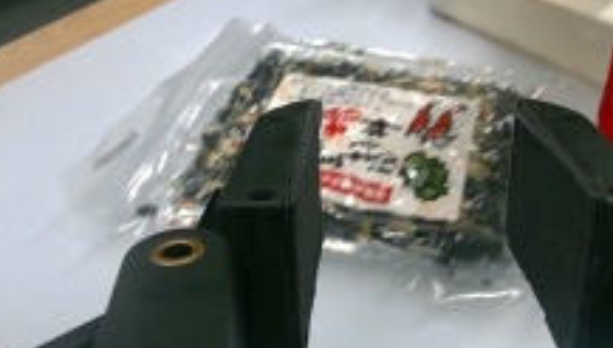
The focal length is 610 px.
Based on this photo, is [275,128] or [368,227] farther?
[368,227]

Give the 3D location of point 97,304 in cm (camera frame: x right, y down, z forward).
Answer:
(-9.6, 6.1, 29.7)

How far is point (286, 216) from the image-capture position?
3.19 inches

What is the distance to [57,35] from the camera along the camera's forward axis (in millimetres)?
489

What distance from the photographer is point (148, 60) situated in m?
0.429

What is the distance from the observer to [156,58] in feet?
1.417

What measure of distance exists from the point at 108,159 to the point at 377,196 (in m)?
0.143

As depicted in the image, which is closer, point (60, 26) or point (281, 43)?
point (281, 43)

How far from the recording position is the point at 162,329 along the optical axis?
66 mm

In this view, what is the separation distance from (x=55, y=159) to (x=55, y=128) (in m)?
0.027

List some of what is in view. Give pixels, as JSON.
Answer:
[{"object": "clear packet", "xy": [374, 142]}]

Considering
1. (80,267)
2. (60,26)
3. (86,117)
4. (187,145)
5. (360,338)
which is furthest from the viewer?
(60,26)

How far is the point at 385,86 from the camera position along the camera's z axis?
37.0 centimetres

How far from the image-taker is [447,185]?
0.308 m

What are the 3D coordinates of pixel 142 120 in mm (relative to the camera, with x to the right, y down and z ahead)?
(-92, -31, 364)

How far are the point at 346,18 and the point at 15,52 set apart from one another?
0.247 metres

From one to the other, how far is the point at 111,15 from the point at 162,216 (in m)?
0.249

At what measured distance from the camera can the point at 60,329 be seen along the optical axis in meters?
0.290
